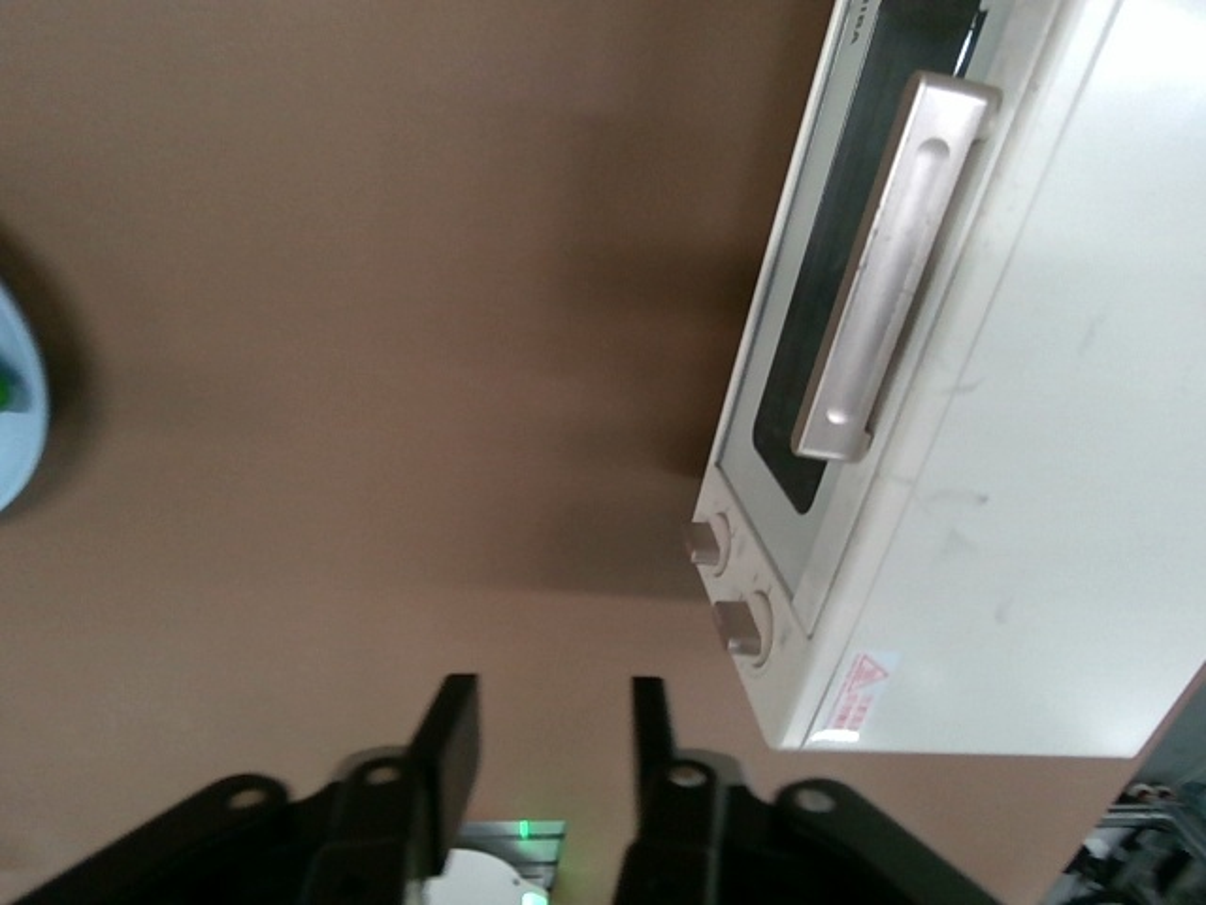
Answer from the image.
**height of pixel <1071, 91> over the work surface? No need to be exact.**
Approx. 21 cm.

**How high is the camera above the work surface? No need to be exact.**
Approx. 42 cm.

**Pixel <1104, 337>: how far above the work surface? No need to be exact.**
Approx. 21 cm.

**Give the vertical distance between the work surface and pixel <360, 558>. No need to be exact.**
Approx. 0 cm.

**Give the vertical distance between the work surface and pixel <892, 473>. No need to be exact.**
Approx. 21 cm.

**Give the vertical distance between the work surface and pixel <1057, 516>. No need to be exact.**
Approx. 21 cm.

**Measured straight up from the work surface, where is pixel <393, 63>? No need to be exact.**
Approx. 0 cm.

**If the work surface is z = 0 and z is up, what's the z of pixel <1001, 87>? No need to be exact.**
Approx. 19 cm.

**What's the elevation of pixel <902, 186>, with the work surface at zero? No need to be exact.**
Approx. 19 cm.

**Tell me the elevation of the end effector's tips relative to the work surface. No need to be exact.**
Approx. 30 cm.

